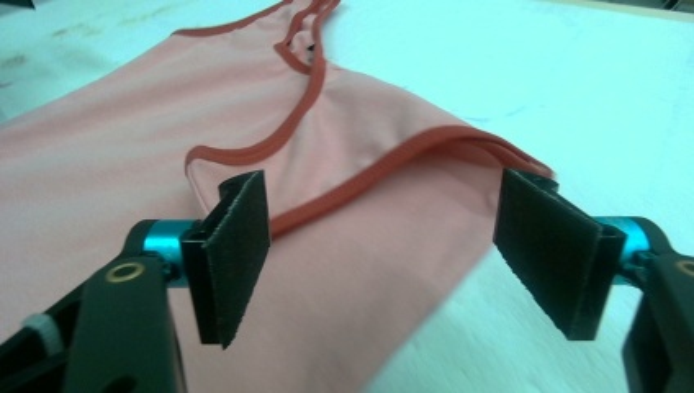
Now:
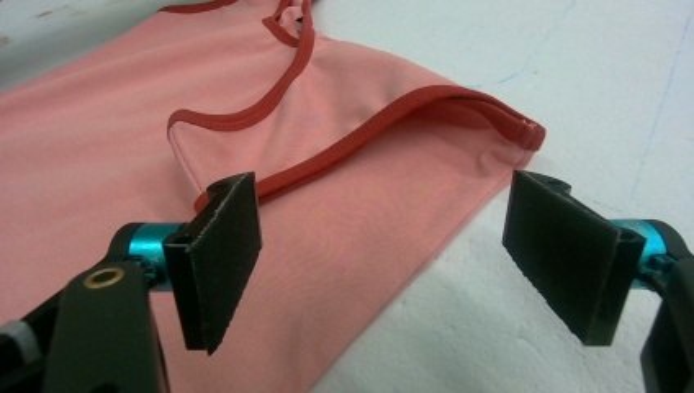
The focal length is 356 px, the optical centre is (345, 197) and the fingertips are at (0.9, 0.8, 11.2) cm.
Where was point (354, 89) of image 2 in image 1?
[366, 124]
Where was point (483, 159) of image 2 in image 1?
[492, 197]
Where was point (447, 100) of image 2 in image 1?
[458, 141]
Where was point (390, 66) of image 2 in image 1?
[402, 102]
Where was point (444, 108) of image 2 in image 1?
[455, 147]
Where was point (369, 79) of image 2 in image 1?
[380, 114]
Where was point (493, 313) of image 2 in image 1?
[503, 358]
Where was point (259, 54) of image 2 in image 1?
[271, 81]
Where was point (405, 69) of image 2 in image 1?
[416, 106]
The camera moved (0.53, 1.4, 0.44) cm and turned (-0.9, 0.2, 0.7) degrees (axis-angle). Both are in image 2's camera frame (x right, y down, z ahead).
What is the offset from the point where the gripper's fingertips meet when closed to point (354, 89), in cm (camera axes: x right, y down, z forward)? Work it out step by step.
In image 1: (366, 124)
Lens distortion: small
Without the rotation = (366, 124) rotated by (0.9, -0.2, -0.7) degrees = (364, 118)
Parallax in y = 118 - 89 = 29 px
Pixels from centre = 118 - 197 = -79 px
Depth = (focal length × move down - pixels from centre × move ahead) / parallax = (356 × 1.4 - (-79) × 0.44) / 29 = (498.4 - (-34.76)) / 29 = 533.16 / 29 = 18.4 cm
Right of the camera = (x - centre x) × depth / focal length = (354 - 345) × 18.4 / 356 = 0.5 cm
Down from the camera = (y - centre y) × depth / focal length = (89 - 197) × 18.4 / 356 = -5.6 cm
From the fingertips = (right, down, depth) - fingertips = (0.5, -5.6, 18.4) - (0.9, 0.8, 11.2) = (-0.4, -6.4, 7.2) cm
Between the fingers? no
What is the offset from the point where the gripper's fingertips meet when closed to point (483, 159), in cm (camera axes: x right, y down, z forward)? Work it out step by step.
In image 1: (492, 197)
Lens distortion: small
Without the rotation = (492, 197) rotated by (0.9, -0.2, -0.7) degrees = (491, 190)
Parallax in y = 190 - 159 = 31 px
Pixels from centre = 190 - 197 = -7 px
Depth = (focal length × move down - pixels from centre × move ahead) / parallax = (356 × 1.4 - (-7) × 0.44) / 31 = (498.4 - (-3.08)) / 31 = 501.48 / 31 = 16.2 cm
Right of the camera = (x - centre x) × depth / focal length = (483 - 345) × 16.2 / 356 = 6.3 cm
Down from the camera = (y - centre y) × depth / focal length = (159 - 197) × 16.2 / 356 = -1.7 cm
From the fingertips = (right, down, depth) - fingertips = (6.3, -1.7, 16.2) - (0.9, 0.8, 11.2) = (5.4, -2.5, 5.0) cm
Between the fingers? no
